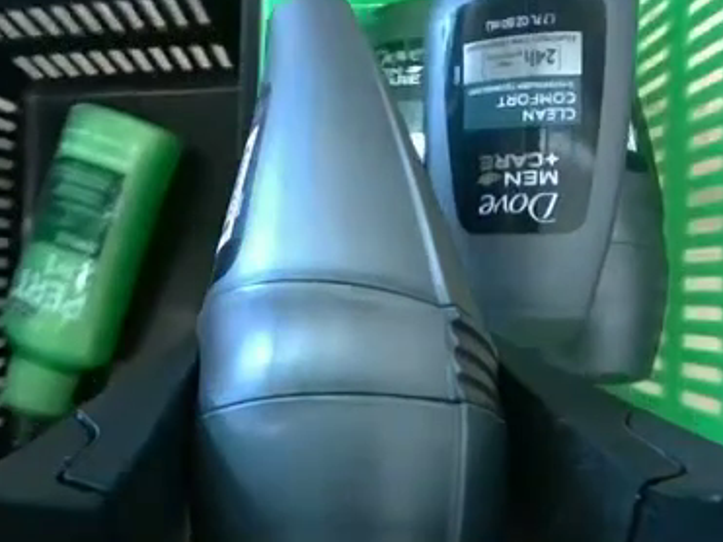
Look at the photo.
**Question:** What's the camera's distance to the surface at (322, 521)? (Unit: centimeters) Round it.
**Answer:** 7

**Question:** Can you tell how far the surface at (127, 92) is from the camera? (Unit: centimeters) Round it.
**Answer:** 22

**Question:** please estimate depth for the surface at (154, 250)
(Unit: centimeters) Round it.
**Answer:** 21

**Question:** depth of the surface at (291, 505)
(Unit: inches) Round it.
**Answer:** 3

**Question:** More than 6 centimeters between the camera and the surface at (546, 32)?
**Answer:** Yes

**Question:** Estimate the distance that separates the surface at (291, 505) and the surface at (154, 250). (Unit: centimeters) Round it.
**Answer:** 16

